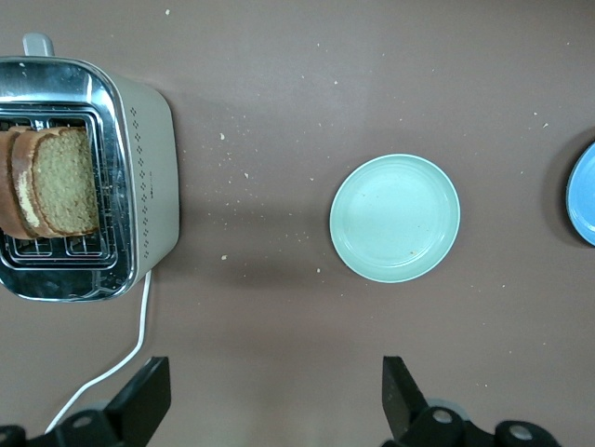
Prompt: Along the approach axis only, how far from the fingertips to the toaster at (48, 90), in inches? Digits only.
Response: 7.4

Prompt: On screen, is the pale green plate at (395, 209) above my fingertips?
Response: Yes

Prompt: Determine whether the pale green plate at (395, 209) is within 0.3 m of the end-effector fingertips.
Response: No

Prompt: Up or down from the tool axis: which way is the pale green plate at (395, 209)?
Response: up

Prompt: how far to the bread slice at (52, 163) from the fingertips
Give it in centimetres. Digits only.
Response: 30.3

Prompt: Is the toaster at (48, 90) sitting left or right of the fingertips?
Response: left

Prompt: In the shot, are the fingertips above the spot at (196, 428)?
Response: Yes

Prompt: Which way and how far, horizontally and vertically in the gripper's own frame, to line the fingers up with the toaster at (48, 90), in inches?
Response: left: 9.0, up: 6.9

